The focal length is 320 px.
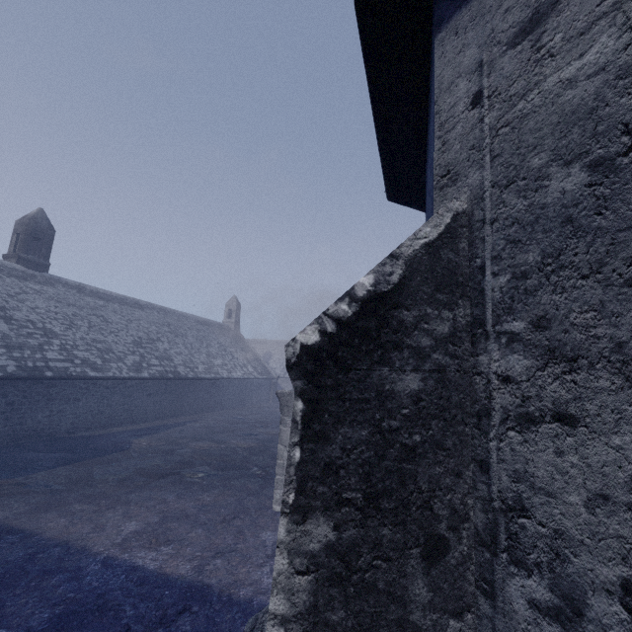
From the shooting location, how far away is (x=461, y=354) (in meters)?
1.90

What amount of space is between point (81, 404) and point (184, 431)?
540 cm

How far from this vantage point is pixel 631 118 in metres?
1.43

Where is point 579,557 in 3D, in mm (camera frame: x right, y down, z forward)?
(1129, 1036, 1355)

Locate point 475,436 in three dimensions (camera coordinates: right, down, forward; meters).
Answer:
(0.91, 0.69, 1.81)

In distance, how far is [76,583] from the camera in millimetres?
5566

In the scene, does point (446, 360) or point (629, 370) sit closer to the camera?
point (629, 370)

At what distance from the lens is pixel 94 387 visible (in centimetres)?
1708

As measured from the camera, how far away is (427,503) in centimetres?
176

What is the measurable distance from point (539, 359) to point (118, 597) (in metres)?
7.31

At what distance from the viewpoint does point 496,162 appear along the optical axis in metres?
1.95

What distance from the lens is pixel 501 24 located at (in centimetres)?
207

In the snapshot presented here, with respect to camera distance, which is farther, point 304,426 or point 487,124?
point 487,124

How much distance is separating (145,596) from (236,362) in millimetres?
28335

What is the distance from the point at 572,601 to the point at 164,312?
3229 centimetres

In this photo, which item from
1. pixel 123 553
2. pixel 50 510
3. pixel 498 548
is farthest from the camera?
pixel 50 510

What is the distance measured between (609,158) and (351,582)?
8.10 ft

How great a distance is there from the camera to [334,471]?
1.78m

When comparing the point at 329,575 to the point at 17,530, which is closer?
the point at 329,575

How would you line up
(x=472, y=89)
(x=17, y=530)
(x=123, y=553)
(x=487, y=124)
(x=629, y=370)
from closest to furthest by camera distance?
(x=629, y=370) → (x=487, y=124) → (x=472, y=89) → (x=123, y=553) → (x=17, y=530)

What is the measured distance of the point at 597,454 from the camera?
4.44 feet

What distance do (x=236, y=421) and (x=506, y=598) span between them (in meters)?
23.6

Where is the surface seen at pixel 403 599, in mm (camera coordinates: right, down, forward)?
(463, 1504, 1674)
